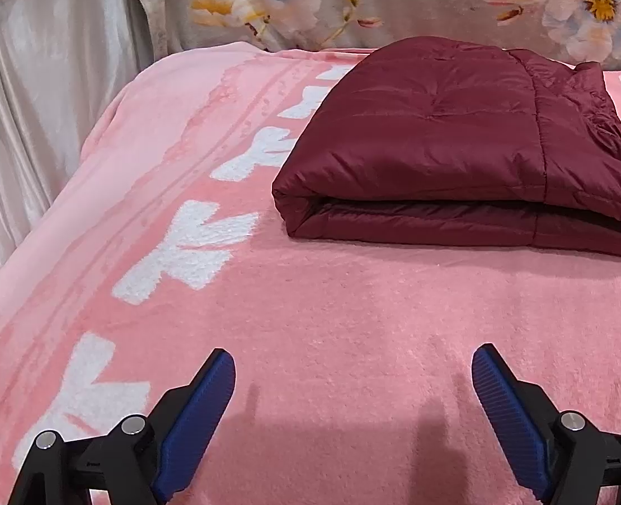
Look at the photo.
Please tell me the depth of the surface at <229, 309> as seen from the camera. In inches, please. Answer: ~7.5 inches
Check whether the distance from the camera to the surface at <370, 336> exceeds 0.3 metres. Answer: Nope
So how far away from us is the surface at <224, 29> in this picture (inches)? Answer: ~23.6 inches
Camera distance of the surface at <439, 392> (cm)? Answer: ~12.8 centimetres
